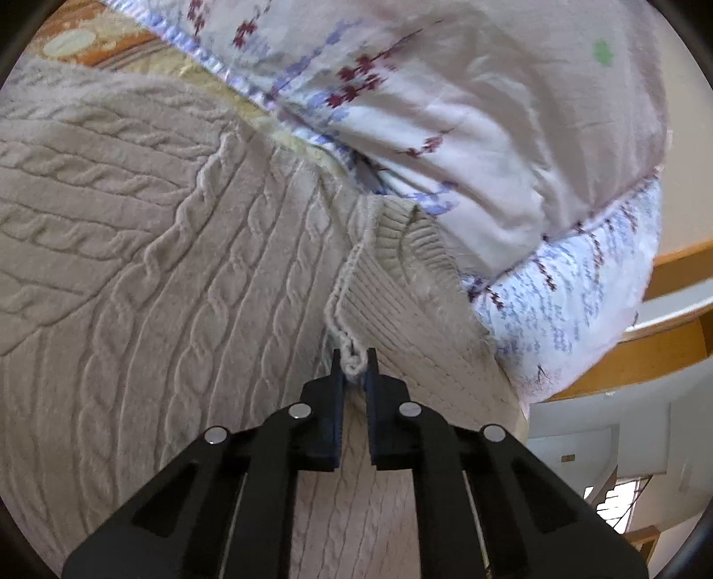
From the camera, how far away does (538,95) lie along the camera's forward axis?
10.1 centimetres

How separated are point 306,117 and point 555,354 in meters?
0.394

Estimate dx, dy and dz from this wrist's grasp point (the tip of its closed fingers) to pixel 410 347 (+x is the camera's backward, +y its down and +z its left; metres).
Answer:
(-0.047, 0.003, -0.037)

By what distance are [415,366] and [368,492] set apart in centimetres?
8.9

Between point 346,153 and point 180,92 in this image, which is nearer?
point 180,92

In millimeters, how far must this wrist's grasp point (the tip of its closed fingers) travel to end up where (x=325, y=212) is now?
79

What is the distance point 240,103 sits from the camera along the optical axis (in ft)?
0.405

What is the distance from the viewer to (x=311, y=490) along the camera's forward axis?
0.100m

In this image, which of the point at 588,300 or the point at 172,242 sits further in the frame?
the point at 588,300

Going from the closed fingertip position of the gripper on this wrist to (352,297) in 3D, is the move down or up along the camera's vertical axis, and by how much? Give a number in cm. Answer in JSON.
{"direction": "up", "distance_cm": 3.1}

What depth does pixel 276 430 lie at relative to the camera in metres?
0.067

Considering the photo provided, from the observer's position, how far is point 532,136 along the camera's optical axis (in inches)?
5.19

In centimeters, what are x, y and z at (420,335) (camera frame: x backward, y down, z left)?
(-19.1, 3.1, -4.6)

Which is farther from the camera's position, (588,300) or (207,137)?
(588,300)

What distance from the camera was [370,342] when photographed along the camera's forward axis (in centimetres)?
14.7

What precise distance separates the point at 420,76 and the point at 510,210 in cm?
11.6

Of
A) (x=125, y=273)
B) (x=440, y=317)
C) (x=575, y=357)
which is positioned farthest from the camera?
(x=575, y=357)

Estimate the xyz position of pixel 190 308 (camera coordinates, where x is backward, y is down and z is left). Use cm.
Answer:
(-8.3, 0.6, 5.8)

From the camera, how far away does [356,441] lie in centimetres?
12.8

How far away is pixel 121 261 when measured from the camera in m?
0.065

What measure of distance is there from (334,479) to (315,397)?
6.0 centimetres

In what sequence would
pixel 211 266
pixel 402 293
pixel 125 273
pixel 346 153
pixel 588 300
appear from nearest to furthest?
pixel 125 273, pixel 211 266, pixel 346 153, pixel 402 293, pixel 588 300

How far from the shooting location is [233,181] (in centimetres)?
10.2

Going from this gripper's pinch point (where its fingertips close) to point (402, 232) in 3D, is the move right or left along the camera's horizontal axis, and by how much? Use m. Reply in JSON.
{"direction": "right", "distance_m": 0.032}

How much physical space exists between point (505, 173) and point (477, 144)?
0.108 ft

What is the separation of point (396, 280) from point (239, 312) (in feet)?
0.368

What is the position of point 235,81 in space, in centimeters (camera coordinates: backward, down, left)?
(-11.6, -12.6, 7.2)
